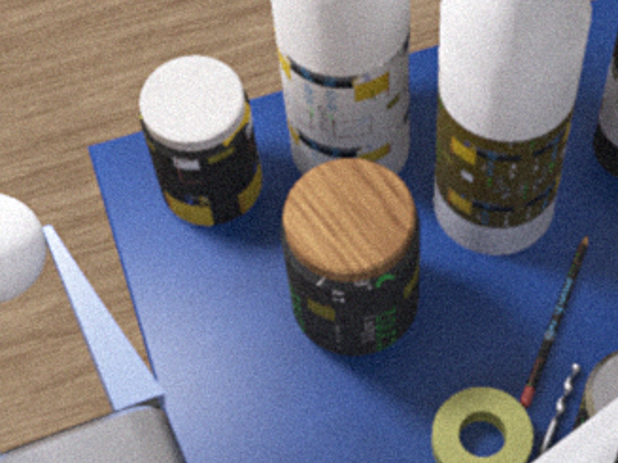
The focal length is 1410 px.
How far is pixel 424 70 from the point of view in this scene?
1.08 metres

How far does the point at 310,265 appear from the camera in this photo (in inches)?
34.33

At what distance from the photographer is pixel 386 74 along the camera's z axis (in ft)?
3.00

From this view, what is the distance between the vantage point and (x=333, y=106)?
3.057ft

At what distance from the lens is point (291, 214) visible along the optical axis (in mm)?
884

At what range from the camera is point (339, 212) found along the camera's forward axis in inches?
34.75

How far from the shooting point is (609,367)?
2.720ft

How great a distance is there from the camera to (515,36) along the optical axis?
78.8 cm

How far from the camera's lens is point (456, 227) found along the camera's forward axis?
993mm
